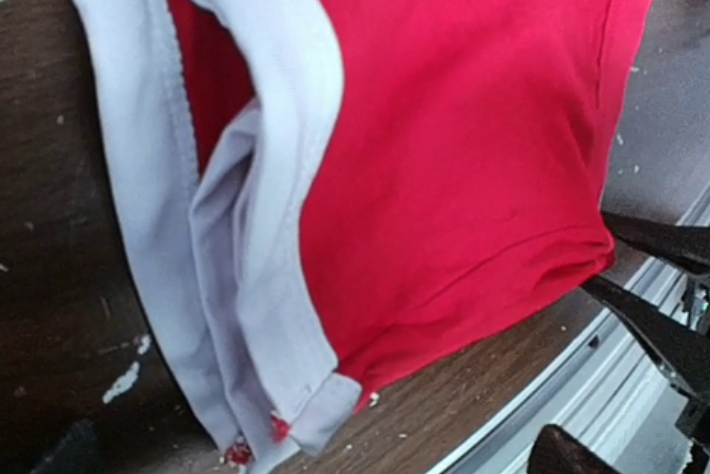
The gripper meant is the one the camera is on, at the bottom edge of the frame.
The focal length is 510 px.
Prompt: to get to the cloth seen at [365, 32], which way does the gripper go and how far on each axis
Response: 1.1 cm right, 7.4 cm up and 5.5 cm forward to get there.

